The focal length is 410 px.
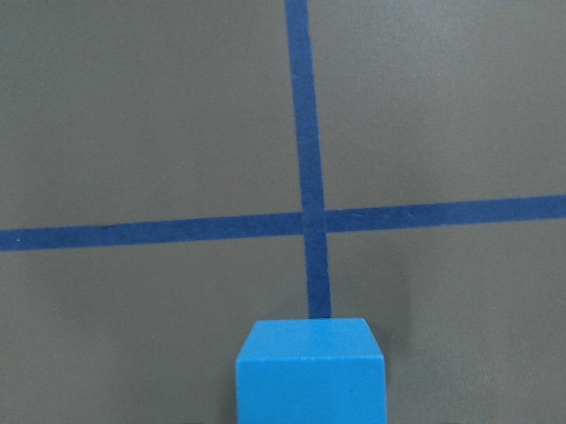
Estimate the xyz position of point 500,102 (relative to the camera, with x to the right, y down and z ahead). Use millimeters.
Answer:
(94, -47, 176)

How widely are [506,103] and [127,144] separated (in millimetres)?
168

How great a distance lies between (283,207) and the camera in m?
0.181

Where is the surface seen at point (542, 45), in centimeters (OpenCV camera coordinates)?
(11.2, -7.1, 17.5)

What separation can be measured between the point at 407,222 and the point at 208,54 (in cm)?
11.6

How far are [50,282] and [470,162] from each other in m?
0.196

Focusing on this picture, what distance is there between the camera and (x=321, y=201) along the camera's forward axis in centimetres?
18.0

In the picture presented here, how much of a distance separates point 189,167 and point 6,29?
10.9cm

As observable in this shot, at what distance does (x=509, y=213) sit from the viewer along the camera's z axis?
0.175 meters

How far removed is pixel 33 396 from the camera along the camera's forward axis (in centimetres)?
18.8

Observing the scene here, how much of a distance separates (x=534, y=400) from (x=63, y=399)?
21.0 centimetres

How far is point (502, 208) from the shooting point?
175 millimetres

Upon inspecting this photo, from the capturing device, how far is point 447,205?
17.7cm

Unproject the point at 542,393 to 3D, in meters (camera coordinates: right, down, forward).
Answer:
(0.111, 0.079, 0.174)

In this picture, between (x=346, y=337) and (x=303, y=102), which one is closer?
(x=346, y=337)

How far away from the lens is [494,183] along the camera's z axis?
0.577ft

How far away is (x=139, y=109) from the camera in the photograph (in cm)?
18.6

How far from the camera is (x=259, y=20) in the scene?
183 mm

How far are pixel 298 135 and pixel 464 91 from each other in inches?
2.93

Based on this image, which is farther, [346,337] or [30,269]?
[30,269]
